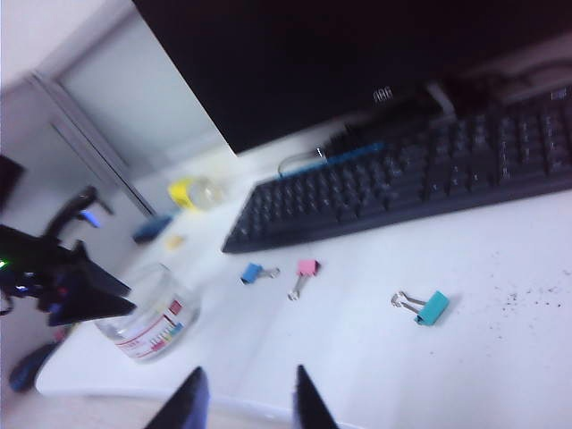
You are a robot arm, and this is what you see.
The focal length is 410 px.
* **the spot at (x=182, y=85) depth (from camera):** 75.1 centimeters
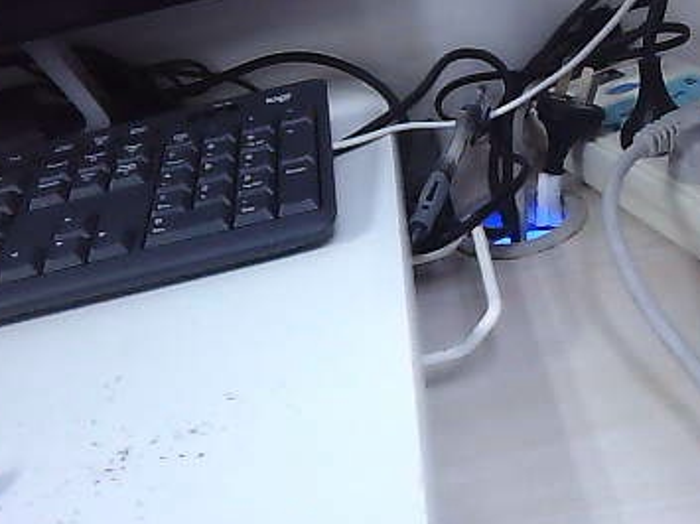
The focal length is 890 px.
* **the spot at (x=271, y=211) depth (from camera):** 38.9 centimeters
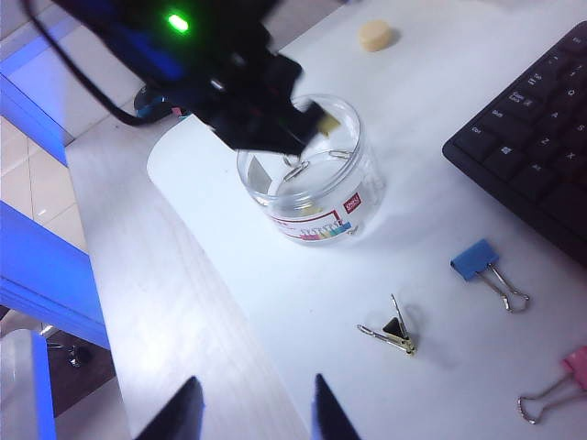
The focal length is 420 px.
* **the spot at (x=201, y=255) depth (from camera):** 44.3 centimeters
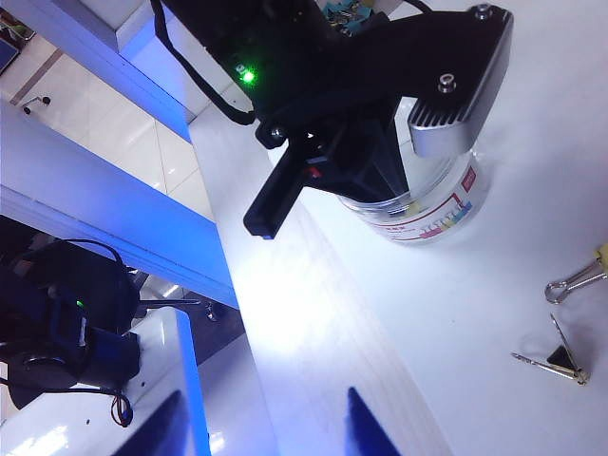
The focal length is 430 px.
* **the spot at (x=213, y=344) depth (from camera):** 145.5 centimeters
